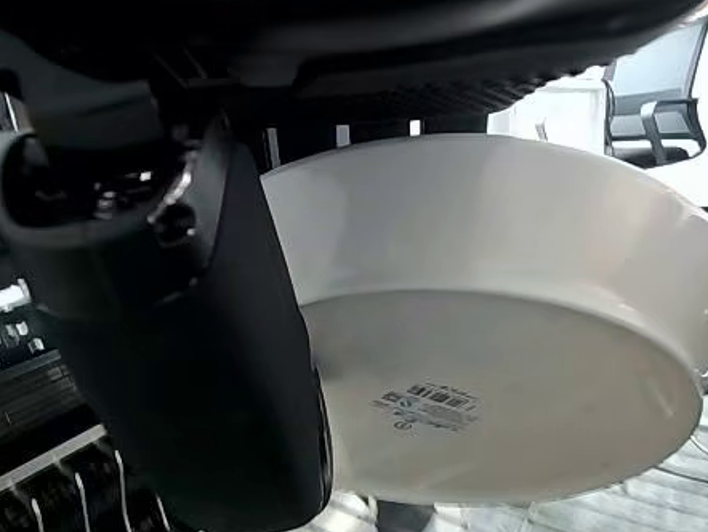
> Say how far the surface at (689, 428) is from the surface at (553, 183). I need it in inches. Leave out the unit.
4.1
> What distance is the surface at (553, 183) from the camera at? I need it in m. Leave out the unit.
0.097
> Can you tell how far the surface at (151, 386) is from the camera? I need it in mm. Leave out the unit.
61
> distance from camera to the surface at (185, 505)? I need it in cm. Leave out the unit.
7.8
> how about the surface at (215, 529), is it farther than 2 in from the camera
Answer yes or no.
yes
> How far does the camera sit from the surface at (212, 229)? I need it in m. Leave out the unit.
0.054
